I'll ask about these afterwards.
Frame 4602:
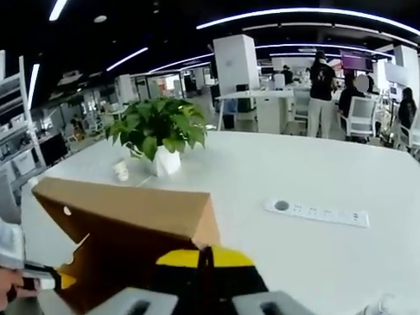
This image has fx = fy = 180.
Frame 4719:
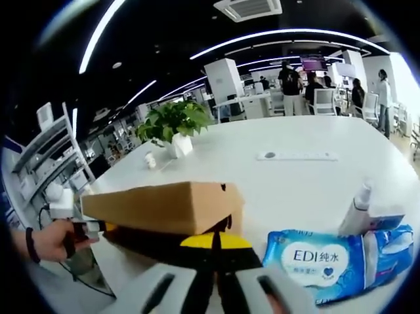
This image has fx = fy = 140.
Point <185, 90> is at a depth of 546 cm.
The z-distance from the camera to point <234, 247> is 8 cm.
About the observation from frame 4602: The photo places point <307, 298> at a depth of 21 cm.
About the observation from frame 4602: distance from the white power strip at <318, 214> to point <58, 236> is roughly 76 cm
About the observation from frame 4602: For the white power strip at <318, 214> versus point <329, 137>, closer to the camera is the white power strip at <318, 214>.
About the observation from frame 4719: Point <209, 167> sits 52 cm from the camera.
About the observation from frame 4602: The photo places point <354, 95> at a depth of 173 cm.
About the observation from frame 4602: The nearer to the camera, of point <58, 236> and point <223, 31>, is point <58, 236>.
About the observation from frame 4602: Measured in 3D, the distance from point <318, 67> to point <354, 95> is 65 cm.
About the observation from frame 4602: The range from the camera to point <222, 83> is 530 cm.
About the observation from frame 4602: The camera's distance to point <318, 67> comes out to 202 cm.
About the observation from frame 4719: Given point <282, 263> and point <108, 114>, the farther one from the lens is point <108, 114>.
